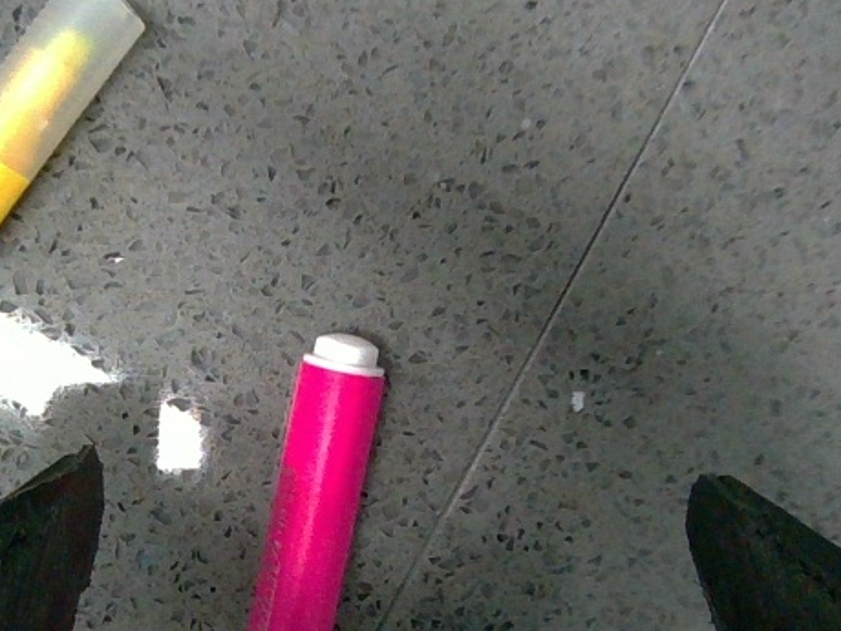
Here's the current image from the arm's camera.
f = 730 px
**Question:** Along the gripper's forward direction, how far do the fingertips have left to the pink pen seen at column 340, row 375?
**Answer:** 2.9 centimetres

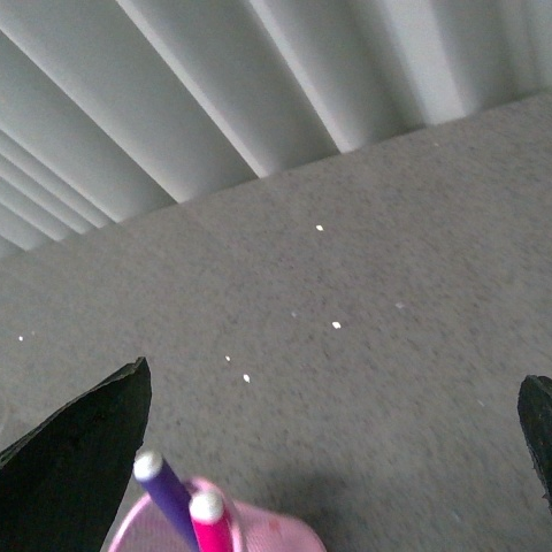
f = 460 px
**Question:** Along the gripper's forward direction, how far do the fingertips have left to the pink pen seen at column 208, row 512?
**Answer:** 4.4 centimetres

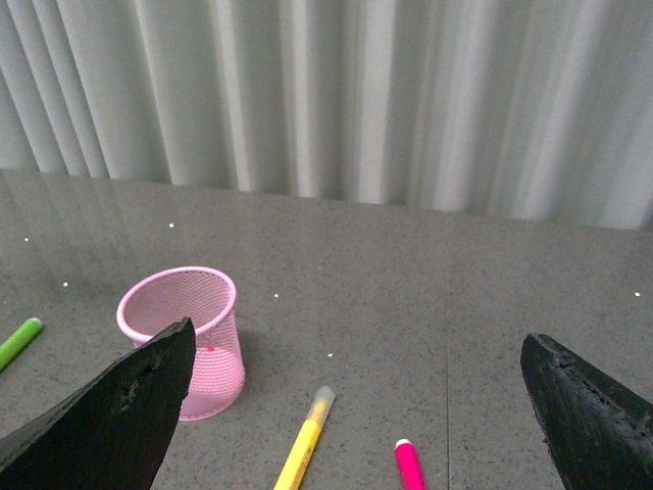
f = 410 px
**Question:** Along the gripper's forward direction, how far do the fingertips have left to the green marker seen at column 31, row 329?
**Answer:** 23.9 centimetres

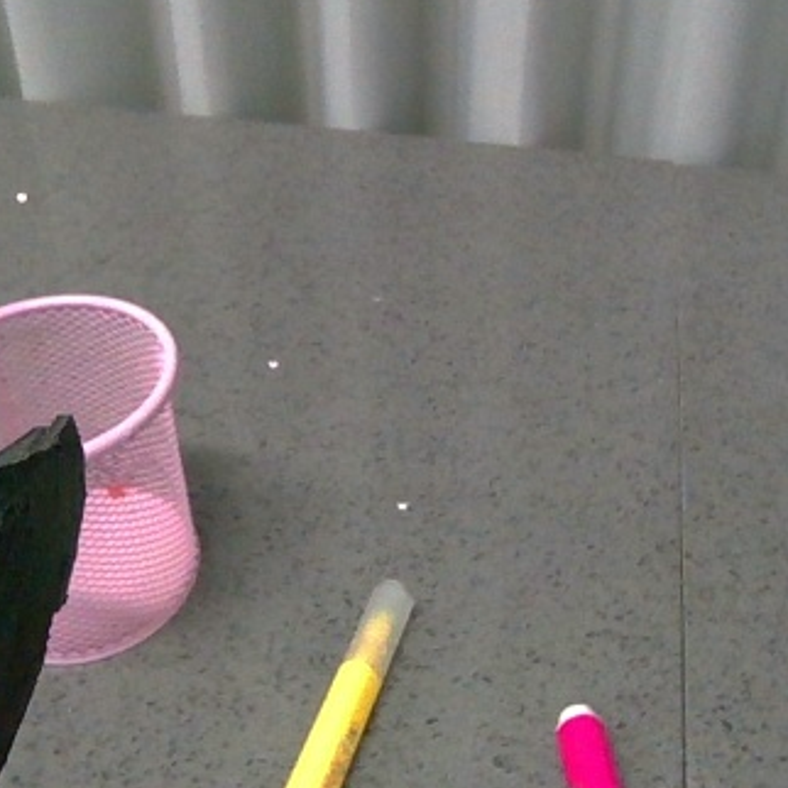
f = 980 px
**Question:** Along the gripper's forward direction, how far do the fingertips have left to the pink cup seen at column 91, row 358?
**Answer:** 20.9 centimetres

